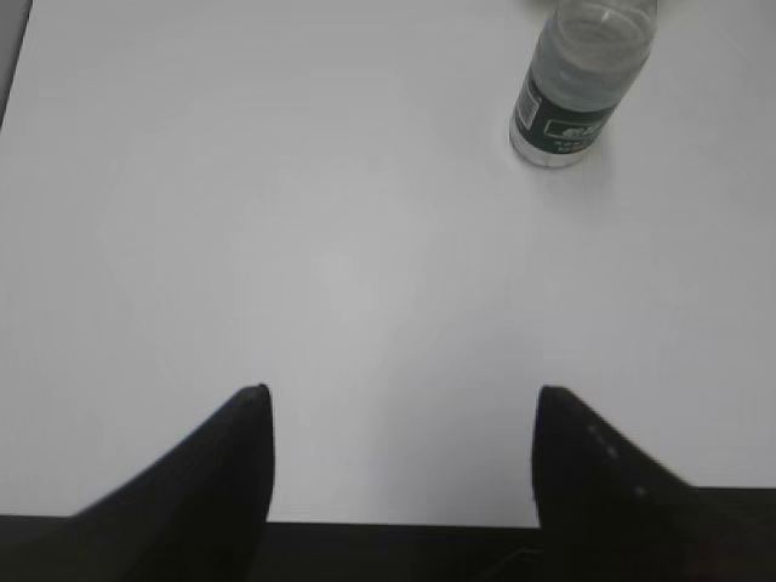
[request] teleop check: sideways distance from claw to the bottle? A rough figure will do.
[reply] Right by 10 centimetres.
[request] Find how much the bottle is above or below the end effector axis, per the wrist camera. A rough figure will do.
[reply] Up by 7 centimetres.
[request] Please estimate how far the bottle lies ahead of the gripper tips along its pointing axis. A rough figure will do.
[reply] 22 centimetres.
